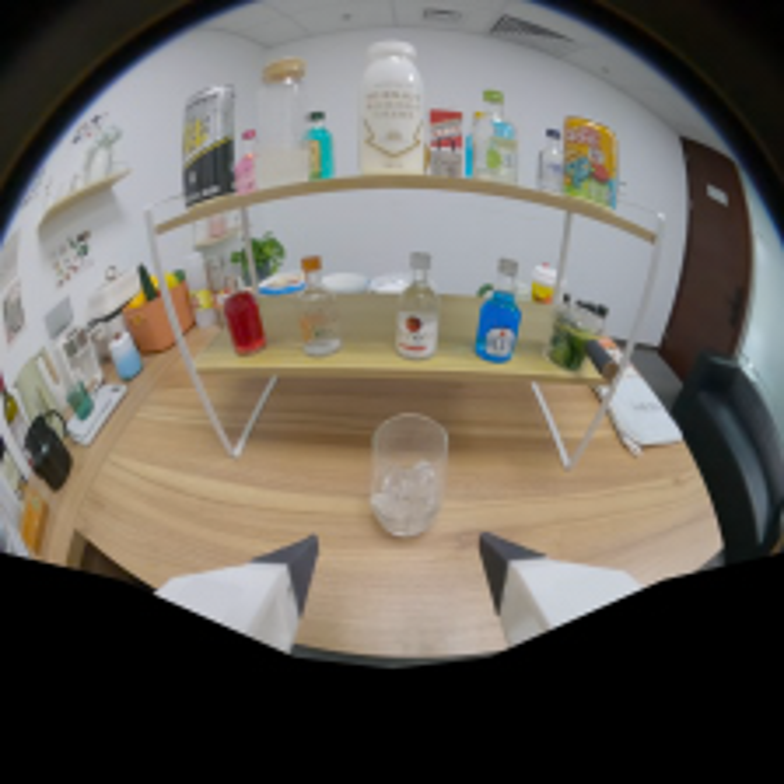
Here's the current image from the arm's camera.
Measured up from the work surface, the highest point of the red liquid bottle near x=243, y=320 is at 22.3 centimetres.
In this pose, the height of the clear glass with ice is 13.4 centimetres.
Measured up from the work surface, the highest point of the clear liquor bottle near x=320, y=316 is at 24.7 centimetres.
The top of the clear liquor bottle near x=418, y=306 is 22.9 centimetres above the work surface.
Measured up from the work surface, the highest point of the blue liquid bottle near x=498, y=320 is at 24.8 centimetres.
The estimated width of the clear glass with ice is 5.3 centimetres.
